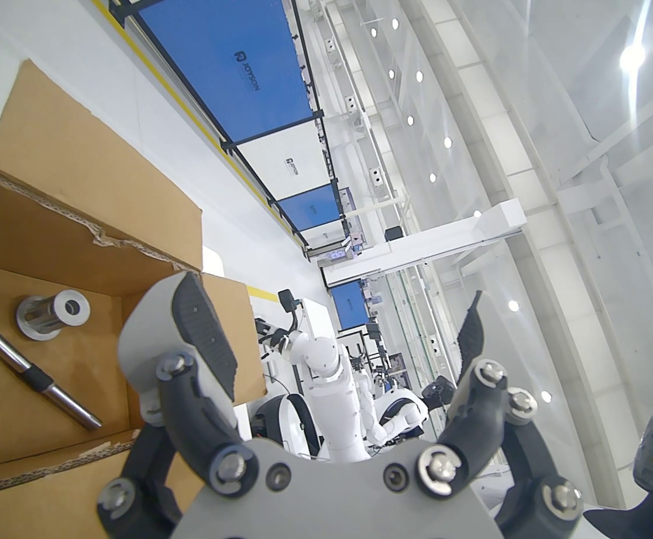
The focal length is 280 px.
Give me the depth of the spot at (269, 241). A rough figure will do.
380 cm from the camera.
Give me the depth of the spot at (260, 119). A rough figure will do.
288 cm from the camera.
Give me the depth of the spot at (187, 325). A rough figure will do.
9 cm from the camera.
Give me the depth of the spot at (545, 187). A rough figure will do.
468 cm from the camera.
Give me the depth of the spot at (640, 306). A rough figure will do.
368 cm from the camera.
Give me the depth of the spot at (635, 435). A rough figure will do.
393 cm from the camera.
